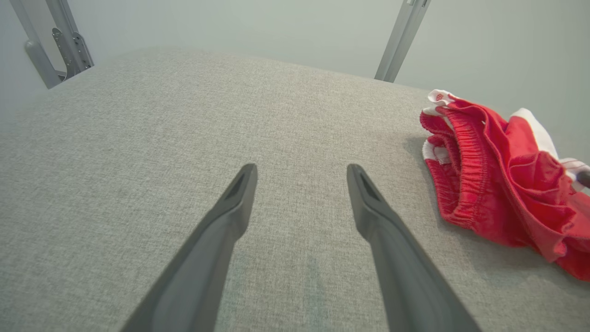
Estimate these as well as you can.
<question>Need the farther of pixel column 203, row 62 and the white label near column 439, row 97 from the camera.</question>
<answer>Pixel column 203, row 62</answer>
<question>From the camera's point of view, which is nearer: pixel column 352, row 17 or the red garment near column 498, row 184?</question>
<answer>The red garment near column 498, row 184</answer>
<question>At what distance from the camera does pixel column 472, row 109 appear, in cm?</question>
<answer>~18.1 cm</answer>
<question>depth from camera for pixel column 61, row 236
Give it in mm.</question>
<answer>~137 mm</answer>
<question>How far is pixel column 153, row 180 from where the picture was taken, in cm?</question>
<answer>~17.4 cm</answer>
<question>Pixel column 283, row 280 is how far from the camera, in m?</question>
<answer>~0.140 m</answer>
